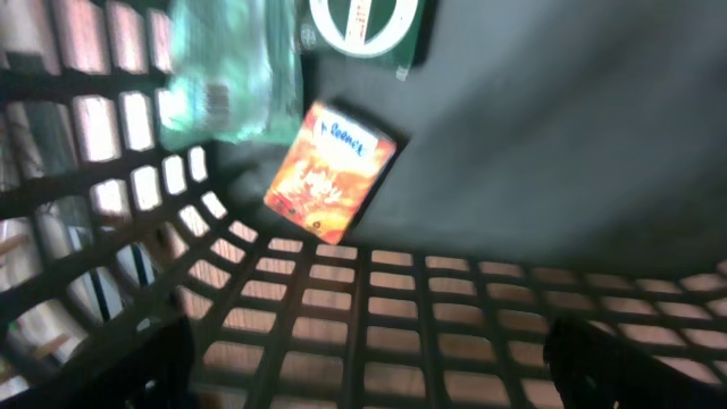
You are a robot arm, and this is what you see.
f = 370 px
When you look at this photo, can you tell me which of the two, point [139, 224] or the orange packet seen at [331, 172], is positioned farther away from the camera that took it?
orange packet seen at [331, 172]
Camera distance of the pale green bag seen at [228, 78]? I need it in m.
0.186
Can you tell how far the green-labelled box seen at [367, 23] is from the camera? I need it in m.
0.192
depth from camera for point [590, 188]
I need it in m.
0.233
Which one is farther, camera-wise: point [55, 277] or point [641, 391]?
point [55, 277]
Using depth, how far is the pale green bag seen at [228, 78] from the orange packet seen at [331, 172]? I need it in m.
0.073
How far is the green-labelled box seen at [367, 23] from point [139, 224]? I need it in m.
0.151
